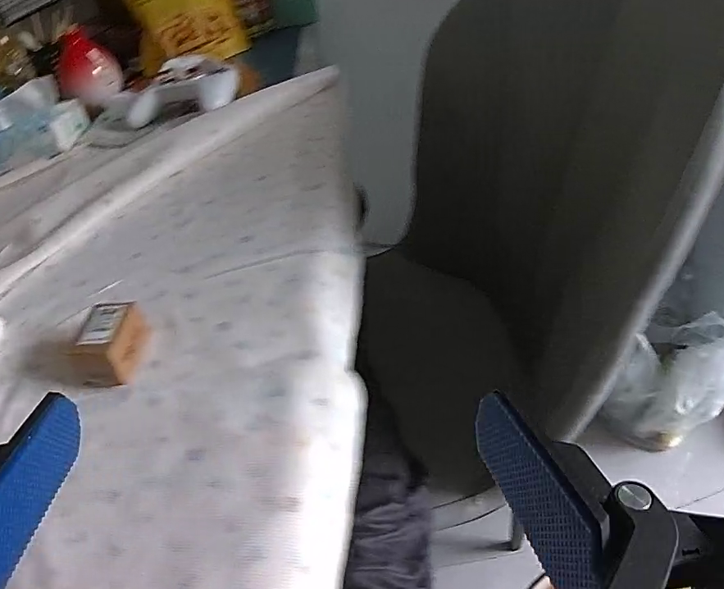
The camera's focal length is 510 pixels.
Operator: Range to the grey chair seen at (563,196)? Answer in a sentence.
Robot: From the look of it, the grey chair seen at (563,196) is 0.466 m from the camera.
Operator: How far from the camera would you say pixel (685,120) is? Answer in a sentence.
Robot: The depth of pixel (685,120) is 0.260 m.
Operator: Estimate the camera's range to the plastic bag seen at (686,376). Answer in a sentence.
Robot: The plastic bag seen at (686,376) appears at a camera distance of 0.768 m.
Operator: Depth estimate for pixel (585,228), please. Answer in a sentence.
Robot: Relative to the camera, pixel (585,228) sits at a depth of 0.407 m.
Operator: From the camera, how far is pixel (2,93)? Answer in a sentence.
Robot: The image puts pixel (2,93) at a depth of 0.612 m.
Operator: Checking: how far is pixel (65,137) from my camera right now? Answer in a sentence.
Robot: Pixel (65,137) sits 0.538 m from the camera.
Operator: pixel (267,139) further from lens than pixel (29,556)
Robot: yep
